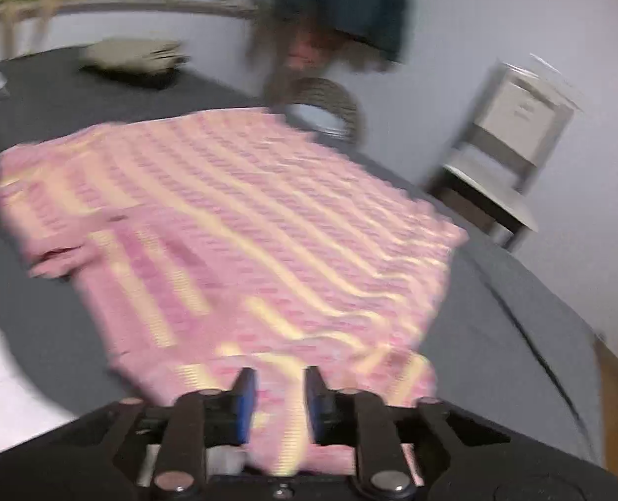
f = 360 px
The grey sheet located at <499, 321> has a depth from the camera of 18.8 in.
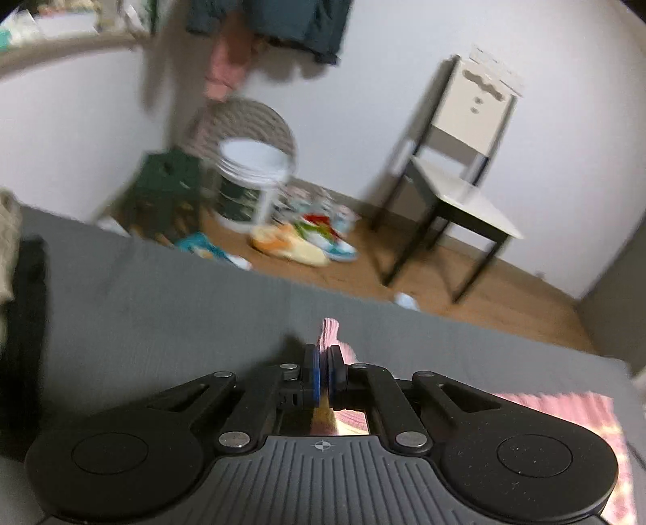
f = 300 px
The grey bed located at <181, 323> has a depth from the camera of 7.4 in.
